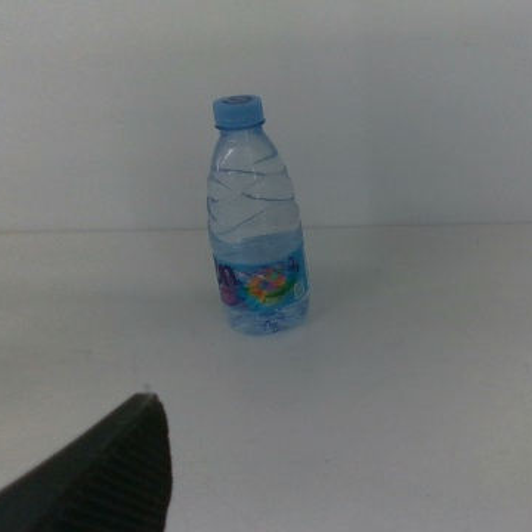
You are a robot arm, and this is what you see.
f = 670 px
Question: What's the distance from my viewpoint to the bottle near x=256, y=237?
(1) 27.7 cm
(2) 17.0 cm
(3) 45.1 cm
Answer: (3)

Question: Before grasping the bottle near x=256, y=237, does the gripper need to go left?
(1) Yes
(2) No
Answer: (1)

